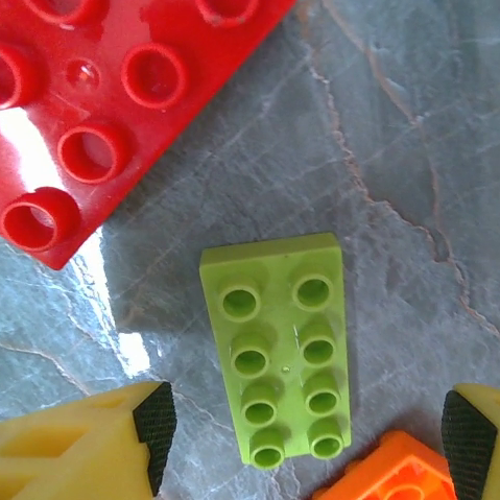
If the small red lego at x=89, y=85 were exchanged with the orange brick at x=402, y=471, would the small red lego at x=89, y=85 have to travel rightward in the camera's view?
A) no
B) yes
B)
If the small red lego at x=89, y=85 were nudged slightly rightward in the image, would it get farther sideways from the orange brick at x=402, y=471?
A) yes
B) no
B)
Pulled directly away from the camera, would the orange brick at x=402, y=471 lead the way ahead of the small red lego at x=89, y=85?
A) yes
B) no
A)
